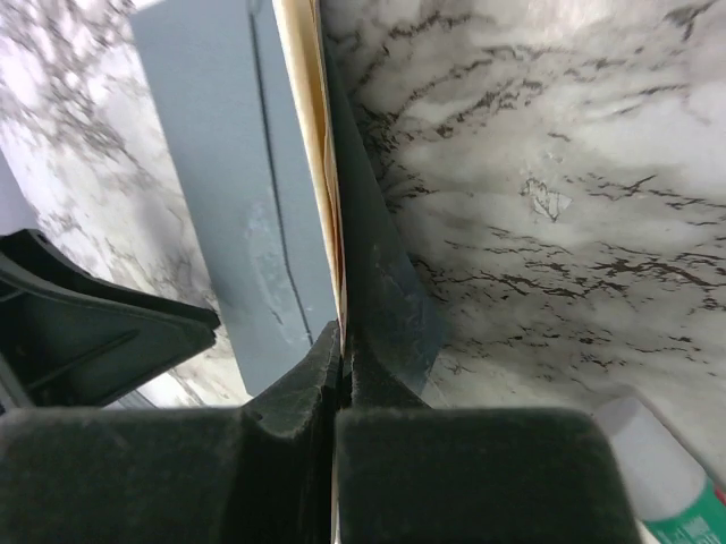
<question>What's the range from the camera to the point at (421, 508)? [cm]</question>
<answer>3.0 centimetres</answer>
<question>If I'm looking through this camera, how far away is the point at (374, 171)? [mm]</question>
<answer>141 millimetres</answer>
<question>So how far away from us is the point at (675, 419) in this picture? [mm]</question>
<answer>109 millimetres</answer>
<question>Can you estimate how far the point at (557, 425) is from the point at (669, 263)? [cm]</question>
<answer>8.3 centimetres</answer>
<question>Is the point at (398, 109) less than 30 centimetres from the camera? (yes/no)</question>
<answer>Yes</answer>
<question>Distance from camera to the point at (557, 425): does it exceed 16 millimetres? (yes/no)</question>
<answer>Yes</answer>
